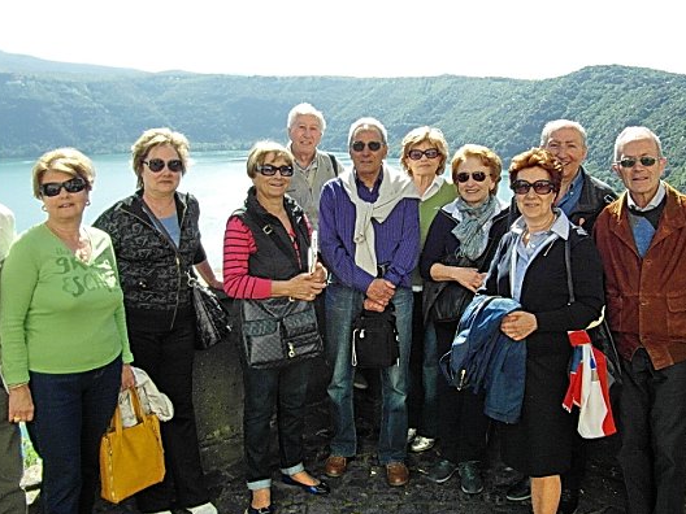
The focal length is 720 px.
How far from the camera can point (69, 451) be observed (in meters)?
3.44

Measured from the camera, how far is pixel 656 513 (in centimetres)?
345

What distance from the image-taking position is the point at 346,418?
4448 millimetres

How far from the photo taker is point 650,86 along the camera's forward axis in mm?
23838

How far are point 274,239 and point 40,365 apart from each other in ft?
4.14

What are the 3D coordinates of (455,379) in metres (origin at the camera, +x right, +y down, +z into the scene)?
(0.55, 0.60, 3.51)

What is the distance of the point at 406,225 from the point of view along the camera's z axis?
4.07 meters

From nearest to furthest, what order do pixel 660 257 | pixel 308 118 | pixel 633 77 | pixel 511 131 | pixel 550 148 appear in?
pixel 660 257, pixel 550 148, pixel 308 118, pixel 511 131, pixel 633 77

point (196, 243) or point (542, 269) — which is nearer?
point (542, 269)

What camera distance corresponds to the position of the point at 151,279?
12.1ft

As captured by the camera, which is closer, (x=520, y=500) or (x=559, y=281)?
(x=559, y=281)

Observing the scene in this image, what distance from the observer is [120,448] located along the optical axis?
364 centimetres

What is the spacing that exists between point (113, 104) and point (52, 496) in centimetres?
7507

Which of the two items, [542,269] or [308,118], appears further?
[308,118]

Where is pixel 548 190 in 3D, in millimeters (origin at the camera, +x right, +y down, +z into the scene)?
(953, -309, 3256)

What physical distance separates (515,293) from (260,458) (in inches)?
68.7

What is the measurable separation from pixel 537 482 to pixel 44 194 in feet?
8.48

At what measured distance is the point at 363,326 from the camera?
4071mm

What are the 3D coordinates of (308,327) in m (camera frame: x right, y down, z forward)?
(-0.18, 0.38, 3.98)

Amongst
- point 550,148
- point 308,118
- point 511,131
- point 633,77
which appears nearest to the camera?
point 550,148

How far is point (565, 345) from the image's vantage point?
3296mm

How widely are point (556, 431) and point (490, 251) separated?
1.01 metres

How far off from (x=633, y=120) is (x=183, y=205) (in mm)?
15297
